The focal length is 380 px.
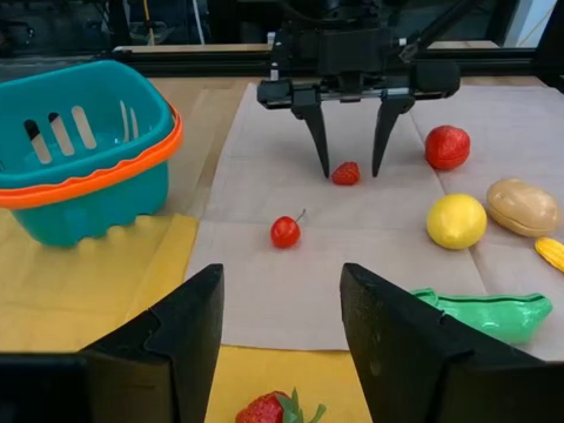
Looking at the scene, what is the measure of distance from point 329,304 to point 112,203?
19.0 centimetres

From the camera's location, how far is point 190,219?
0.34 metres

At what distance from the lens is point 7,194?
0.24 m

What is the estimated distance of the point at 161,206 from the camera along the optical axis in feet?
1.18

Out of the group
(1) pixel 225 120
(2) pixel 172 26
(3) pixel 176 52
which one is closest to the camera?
(1) pixel 225 120

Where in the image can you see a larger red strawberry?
(263, 410)

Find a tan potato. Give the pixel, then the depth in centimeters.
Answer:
(523, 206), 32.1 centimeters

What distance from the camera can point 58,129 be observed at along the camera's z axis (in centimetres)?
42.5

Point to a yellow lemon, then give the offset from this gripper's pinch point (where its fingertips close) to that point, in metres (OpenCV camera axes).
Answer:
(456, 220), offset (0.132, -0.013, 0.192)

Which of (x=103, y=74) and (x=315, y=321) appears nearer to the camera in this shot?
(x=315, y=321)

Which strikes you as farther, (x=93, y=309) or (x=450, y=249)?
(x=450, y=249)

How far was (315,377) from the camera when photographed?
9.14 inches

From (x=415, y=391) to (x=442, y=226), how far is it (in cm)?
25.9

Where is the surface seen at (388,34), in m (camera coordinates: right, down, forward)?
(0.084, -0.141, 0.311)

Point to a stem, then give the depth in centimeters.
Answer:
[302, 214], 35.1 centimeters

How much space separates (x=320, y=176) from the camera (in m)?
0.40

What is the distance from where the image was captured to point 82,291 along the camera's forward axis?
27.8 cm

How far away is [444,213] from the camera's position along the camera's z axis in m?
0.31

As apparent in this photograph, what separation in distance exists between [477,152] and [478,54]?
0.29 metres

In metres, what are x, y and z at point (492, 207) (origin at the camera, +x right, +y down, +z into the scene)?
(0.178, -0.003, 0.337)

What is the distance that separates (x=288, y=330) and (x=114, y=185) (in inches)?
6.81
